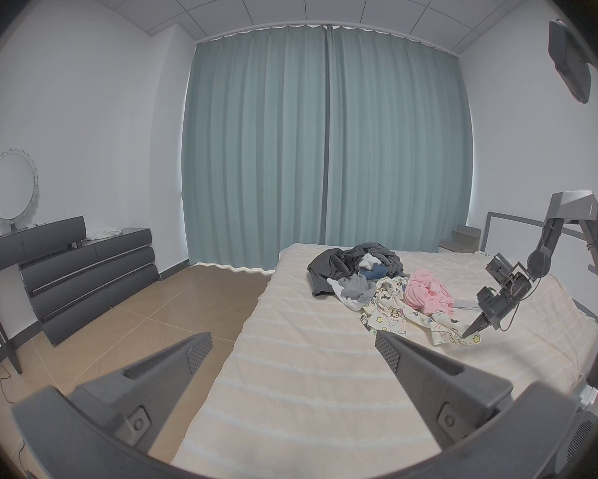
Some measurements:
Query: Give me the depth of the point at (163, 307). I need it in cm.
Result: 109.1 centimeters
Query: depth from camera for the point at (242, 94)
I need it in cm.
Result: 147.6 centimeters
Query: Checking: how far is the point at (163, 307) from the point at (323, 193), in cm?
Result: 169.1 centimeters
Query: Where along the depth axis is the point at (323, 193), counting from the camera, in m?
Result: 1.636 meters
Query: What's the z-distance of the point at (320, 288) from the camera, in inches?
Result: 25.4 inches
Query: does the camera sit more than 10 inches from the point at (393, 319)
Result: yes
